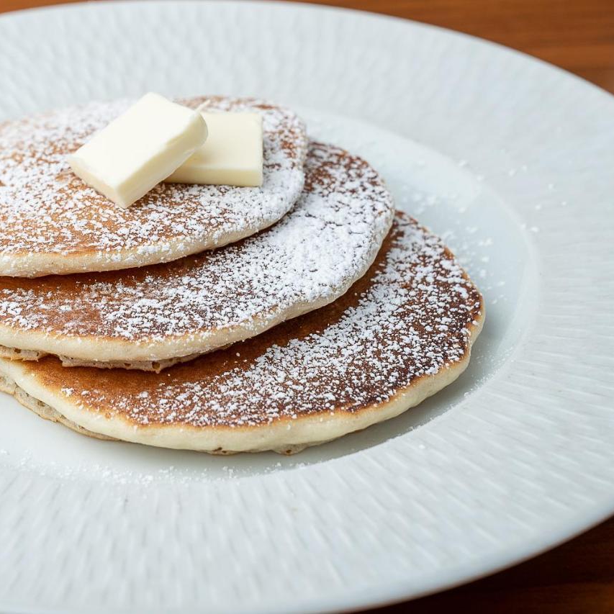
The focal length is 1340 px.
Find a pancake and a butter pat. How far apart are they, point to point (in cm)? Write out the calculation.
Pancake: at (281, 364), depth ≈ 31.0 cm
Butter pat: at (140, 150), depth ≈ 32.5 cm
Difference in the image plane ≈ 6.1 cm
Depth difference = 32.5 − 31.0 = 1.5 cm
Straight-line distance = √(difference in the image plane² + depth difference²) = √(6.1² + 1.5²) = 6.3 cm
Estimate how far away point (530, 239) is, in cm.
35.4
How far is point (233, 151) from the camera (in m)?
0.337
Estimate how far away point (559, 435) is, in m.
0.285
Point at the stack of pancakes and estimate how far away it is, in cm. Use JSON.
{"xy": [178, 286], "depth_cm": 31.5}
